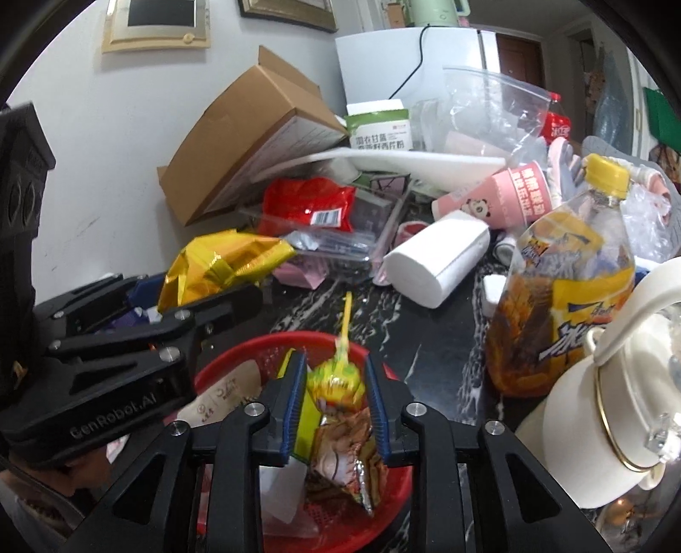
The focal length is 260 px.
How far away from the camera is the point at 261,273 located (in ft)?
0.418

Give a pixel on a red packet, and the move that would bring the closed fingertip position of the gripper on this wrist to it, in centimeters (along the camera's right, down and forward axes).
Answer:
[310,204], offset (-3.6, -15.6, 22.0)

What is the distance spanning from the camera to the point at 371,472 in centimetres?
11.0

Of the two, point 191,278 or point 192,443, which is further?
point 191,278

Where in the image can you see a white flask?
[604,403]

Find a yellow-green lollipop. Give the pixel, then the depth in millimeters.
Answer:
(336, 378), 102 millimeters

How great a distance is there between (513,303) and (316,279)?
236mm

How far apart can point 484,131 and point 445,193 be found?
0.441ft

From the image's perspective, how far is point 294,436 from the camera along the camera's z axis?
0.246 feet

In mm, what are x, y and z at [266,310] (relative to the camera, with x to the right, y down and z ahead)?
(-87, 25, 321)

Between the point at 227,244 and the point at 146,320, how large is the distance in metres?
0.308

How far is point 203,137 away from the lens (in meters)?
0.253

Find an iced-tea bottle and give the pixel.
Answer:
(566, 293)

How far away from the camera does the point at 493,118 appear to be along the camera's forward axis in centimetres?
28.9

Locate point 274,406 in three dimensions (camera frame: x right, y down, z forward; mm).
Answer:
(-21, 39, 81)

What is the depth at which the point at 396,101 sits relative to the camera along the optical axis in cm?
46.3

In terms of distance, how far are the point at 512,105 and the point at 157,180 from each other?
58.5 centimetres

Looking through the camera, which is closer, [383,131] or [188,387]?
[188,387]

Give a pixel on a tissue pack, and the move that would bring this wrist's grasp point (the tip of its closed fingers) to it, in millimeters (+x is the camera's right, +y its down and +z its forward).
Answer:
(438,264), offset (103, -63, 120)

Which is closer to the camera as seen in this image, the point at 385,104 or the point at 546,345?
the point at 546,345

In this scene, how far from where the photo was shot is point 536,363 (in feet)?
0.440

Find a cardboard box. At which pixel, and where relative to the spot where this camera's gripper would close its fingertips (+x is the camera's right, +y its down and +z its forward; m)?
(242, 141), offset (-0.106, -0.206, 0.120)

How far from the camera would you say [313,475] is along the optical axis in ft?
0.429
